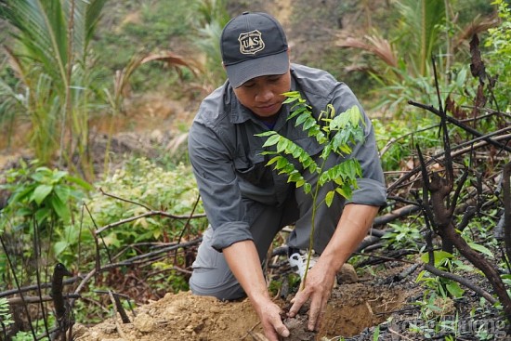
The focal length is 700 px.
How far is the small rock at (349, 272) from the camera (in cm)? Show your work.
Endpoints: (336, 277), (358, 277)
True size ≈ 11.6 cm
Size in the image = 358 − 336 = 22 px
Distance from the camera = focal length × true size ÷ size in the image = 700 × 11.6 ÷ 22 = 369.1 cm
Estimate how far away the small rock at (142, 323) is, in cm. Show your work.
Endpoints: (133, 322), (154, 322)
True size ≈ 10.1 cm
Size in the image = 154 − 133 = 21 px
Distance from the camera = focal length × true size ÷ size in the image = 700 × 10.1 ÷ 21 = 336.7 cm
